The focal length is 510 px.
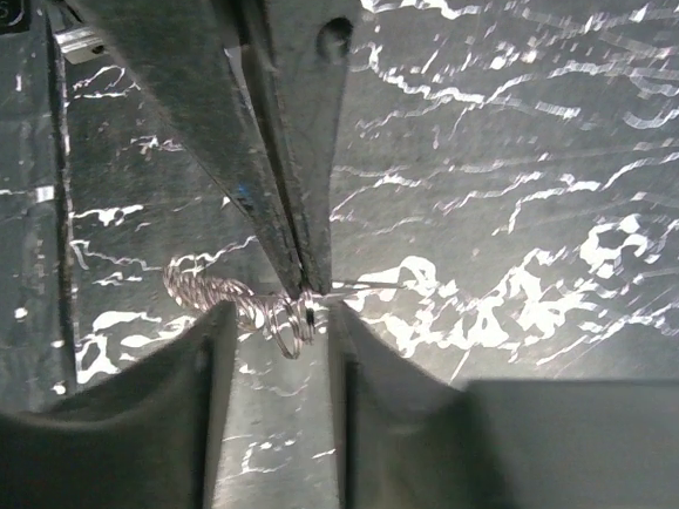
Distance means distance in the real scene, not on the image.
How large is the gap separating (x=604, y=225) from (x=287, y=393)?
21.8cm

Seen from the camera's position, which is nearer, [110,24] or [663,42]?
[110,24]

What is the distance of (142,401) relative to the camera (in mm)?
74

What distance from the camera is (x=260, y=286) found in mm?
302

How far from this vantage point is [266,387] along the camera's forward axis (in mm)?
292

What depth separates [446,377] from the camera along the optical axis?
300 millimetres

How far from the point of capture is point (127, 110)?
31.5cm

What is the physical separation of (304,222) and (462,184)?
0.211 m

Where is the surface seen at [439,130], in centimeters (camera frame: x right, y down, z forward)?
(6.3, -7.9, 32.7)

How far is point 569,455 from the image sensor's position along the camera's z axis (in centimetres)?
3.2

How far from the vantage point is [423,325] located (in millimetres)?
304

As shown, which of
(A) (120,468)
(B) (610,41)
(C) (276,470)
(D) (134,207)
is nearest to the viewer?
(A) (120,468)

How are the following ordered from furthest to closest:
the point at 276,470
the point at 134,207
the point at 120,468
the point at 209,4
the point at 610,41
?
the point at 610,41
the point at 134,207
the point at 276,470
the point at 209,4
the point at 120,468

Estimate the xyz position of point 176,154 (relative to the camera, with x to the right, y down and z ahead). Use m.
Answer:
(-0.103, -0.063, 0.313)

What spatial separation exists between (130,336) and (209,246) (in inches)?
2.74

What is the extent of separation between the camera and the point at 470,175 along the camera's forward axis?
323 millimetres

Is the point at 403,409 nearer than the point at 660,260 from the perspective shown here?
Yes

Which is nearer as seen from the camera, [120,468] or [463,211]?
[120,468]

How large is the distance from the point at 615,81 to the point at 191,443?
1.160ft

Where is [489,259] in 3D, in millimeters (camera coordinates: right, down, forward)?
(90, 3, 314)

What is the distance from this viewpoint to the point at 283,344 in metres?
0.296

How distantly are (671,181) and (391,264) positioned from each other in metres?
0.187

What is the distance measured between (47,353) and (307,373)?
0.154 m
